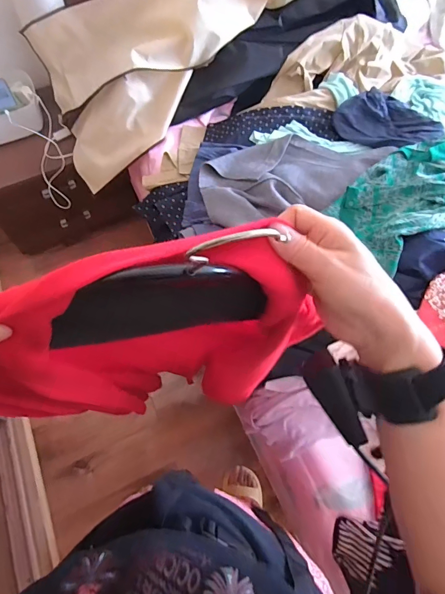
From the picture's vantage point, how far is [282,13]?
1.045 metres

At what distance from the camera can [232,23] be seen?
3.225 feet

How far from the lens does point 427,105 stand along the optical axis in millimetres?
1020

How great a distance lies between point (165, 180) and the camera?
98.5cm

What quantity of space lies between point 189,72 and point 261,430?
3.079ft

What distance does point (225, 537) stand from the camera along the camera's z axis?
38.4 centimetres

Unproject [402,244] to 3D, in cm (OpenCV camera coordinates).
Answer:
(34.3, -10.5, 74.9)

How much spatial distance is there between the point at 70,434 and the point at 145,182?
808mm

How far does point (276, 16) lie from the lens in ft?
3.438

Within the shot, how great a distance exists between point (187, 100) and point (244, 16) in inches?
11.33

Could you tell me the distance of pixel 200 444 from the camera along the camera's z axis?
4.171 ft

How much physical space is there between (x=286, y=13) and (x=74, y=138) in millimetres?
748

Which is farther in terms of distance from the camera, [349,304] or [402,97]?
[402,97]

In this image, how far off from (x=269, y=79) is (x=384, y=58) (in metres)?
0.343

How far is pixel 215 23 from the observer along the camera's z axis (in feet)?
3.122

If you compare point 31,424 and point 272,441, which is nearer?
point 272,441

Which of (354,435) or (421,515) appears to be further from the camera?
(354,435)

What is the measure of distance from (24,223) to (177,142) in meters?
0.615

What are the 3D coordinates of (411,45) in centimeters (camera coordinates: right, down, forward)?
(57.4, -76.7, 110.9)

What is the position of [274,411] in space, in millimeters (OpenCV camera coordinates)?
(99, 219, 795)

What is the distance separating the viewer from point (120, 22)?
938mm

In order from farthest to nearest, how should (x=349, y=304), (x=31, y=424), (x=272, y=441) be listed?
(x=31, y=424), (x=272, y=441), (x=349, y=304)

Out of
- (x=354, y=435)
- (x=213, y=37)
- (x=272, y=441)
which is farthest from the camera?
(x=213, y=37)
